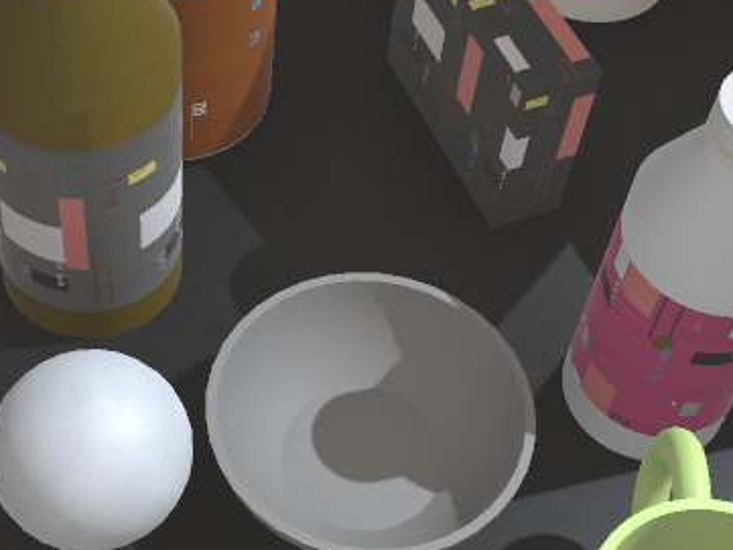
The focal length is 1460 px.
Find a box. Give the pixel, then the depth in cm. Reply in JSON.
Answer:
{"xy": [490, 63], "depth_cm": 47.3}

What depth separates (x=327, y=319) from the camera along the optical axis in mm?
457

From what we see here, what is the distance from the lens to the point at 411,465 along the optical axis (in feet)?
1.469

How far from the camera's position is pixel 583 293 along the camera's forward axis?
49.8 cm

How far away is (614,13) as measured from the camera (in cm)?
57.6

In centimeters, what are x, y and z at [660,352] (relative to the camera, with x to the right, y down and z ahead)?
(8.4, 2.2, 41.6)

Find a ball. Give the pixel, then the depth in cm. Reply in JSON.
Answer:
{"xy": [90, 451], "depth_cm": 38.5}

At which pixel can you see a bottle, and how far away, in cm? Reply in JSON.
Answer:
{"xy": [78, 108], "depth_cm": 38.2}

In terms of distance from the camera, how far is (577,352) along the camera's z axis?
0.456 m

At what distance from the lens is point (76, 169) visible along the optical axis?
0.401 m

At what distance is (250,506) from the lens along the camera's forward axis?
0.401 meters

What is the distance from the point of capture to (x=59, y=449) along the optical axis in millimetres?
385
